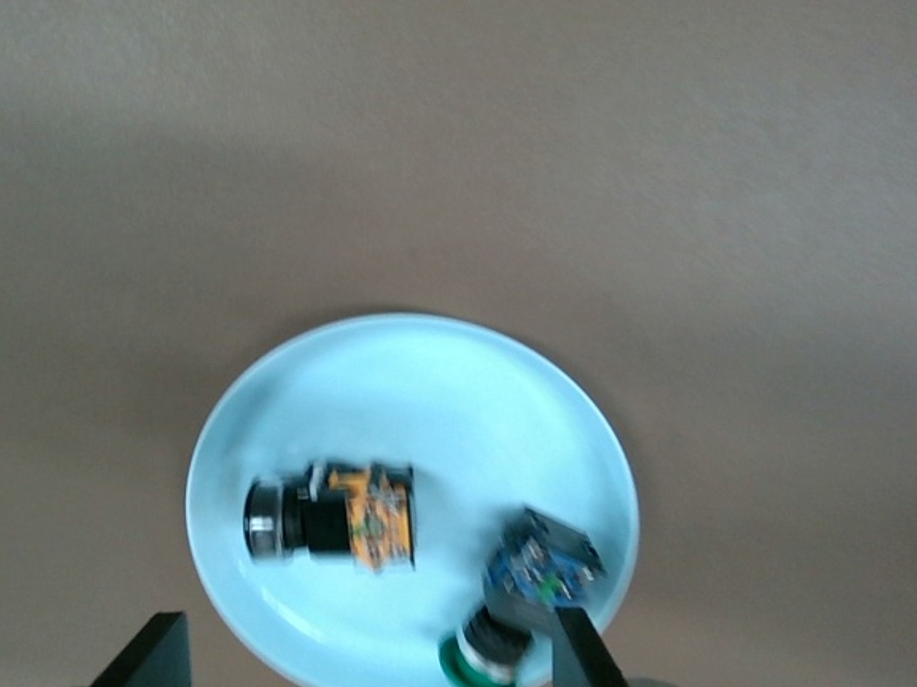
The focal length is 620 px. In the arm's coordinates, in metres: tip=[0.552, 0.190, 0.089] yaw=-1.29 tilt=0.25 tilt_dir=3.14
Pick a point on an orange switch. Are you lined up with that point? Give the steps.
Orange switch: pixel (344, 516)
Going straight down, the gripper lands at: (402, 476)
Gap right in the image ≈ -0.022 m
Gap up in the image ≈ -0.011 m
Image right, in the arm's axes = (cos(yaw), sin(yaw)) = (cos(-1.29), sin(-1.29)) = (0.277, -0.961)
Image up, in the arm's axes = (-sin(yaw), cos(yaw)) = (0.961, 0.277)
Move = gap right · image right + gap up · image up = -0.022 · (0.277, -0.961) + (-0.011) · (0.961, 0.277) = (-0.017, 0.018) m
Target = tip + move = (0.552, 0.190) + (-0.017, 0.018) = (0.535, 0.208) m
Distance to move = √((-0.017)² + 0.018²) = 0.025 m
Lined up (within 0.02 m)? 0.025 ≥ 0.02, so no
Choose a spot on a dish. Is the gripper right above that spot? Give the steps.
Dish: pixel (409, 396)
Going straight down, the gripper lands at: (402, 476)
Gap right in the image ≈ 0.002 m
Gap up in the image ≈ 0.029 m
Image right, in the arm's axes = (cos(yaw), sin(yaw)) = (cos(-1.29), sin(-1.29)) = (0.277, -0.961)
Image up, in the arm's axes = (-sin(yaw), cos(yaw)) = (0.961, 0.277)
Move = gap right · image right + gap up · image up = 0.002 · (0.277, -0.961) + 0.029 · (0.961, 0.277) = (0.028, 0.006) m
Target = tip + move = (0.552, 0.190) + (0.028, 0.006) = (0.580, 0.196) m
Distance to move = √(0.028² + 0.006²) = 0.029 m
Lined up (within 0.02 m)? 0.029 ≥ 0.02, so no
